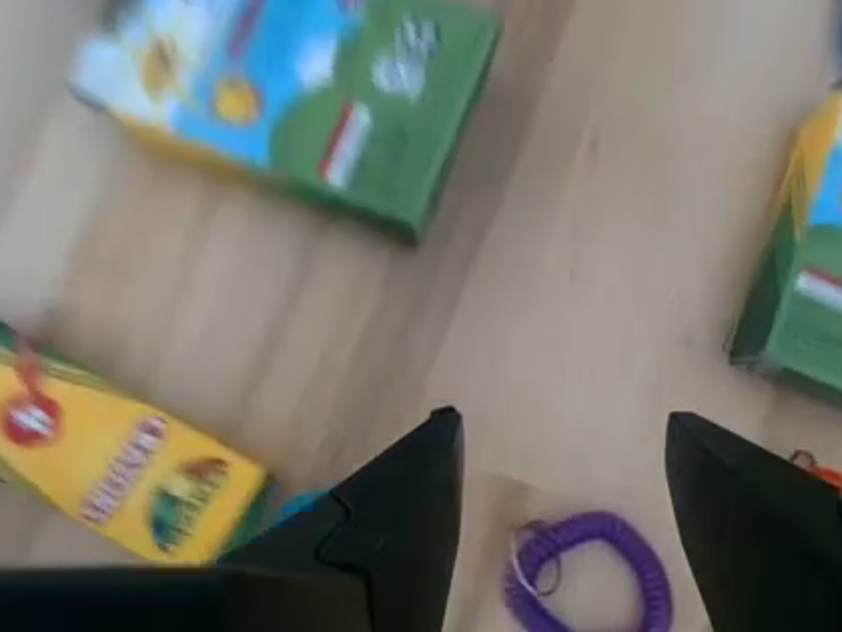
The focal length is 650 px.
How far is it, along the gripper's heading, from the fingertips to the yellow tube? No need to be exact. Something like 0.06 m.
need to line the fingers up with the yellow tube, which way, left or right? Left for the yellow tube.
